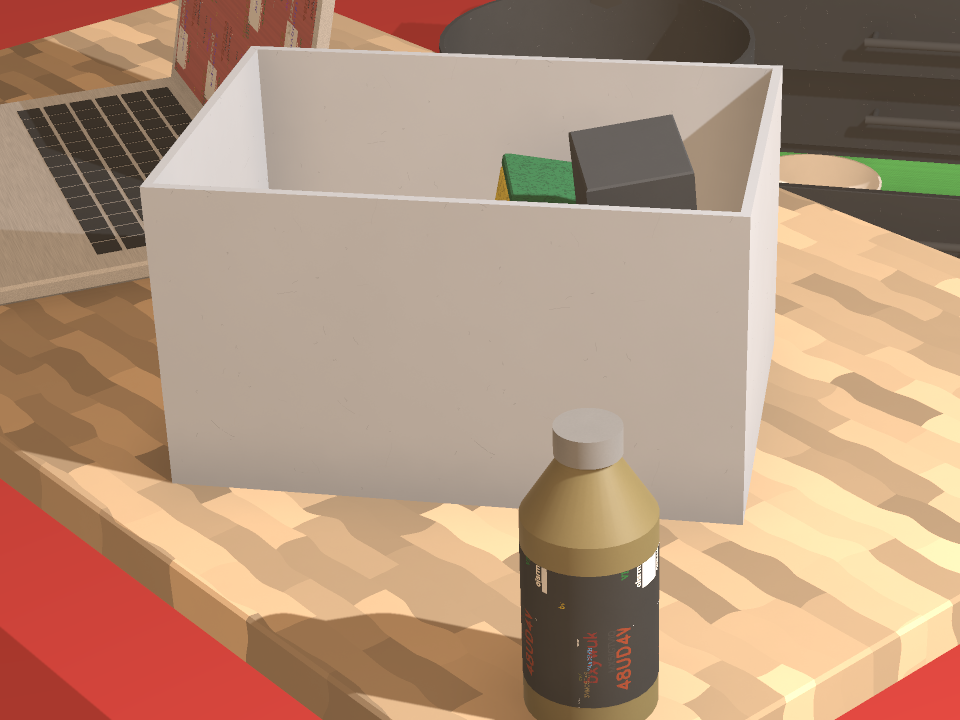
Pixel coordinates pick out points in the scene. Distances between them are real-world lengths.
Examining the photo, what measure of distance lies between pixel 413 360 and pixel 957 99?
1841mm

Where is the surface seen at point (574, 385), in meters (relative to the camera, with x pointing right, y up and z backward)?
(0.047, -0.013, -1.142)

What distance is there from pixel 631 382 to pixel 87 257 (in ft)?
1.47

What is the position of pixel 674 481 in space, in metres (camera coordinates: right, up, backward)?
(0.098, -0.061, -1.156)

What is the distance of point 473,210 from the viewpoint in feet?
3.63

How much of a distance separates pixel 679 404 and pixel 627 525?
175mm

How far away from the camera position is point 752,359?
1.16 m

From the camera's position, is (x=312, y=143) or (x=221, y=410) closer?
(x=221, y=410)

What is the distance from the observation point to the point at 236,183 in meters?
1.28

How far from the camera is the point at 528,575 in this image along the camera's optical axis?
99.2cm

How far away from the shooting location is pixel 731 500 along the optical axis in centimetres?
115.5

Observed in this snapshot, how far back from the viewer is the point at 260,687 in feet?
7.82

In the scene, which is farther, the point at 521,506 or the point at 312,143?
the point at 312,143

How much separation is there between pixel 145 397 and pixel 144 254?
16.6 cm

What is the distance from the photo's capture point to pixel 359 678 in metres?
1.06

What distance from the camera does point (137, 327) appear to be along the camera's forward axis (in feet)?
4.52

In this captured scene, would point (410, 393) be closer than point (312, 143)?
Yes

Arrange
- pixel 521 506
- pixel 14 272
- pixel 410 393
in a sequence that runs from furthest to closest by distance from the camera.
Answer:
pixel 14 272 → pixel 410 393 → pixel 521 506

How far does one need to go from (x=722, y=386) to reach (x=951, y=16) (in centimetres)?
173.4

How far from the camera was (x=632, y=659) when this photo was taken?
3.279 feet

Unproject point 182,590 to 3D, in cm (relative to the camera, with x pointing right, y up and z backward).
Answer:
(-14.8, -11.5, -114.7)

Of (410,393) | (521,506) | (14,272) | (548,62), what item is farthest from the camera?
(14,272)

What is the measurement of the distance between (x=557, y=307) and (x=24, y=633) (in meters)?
1.49
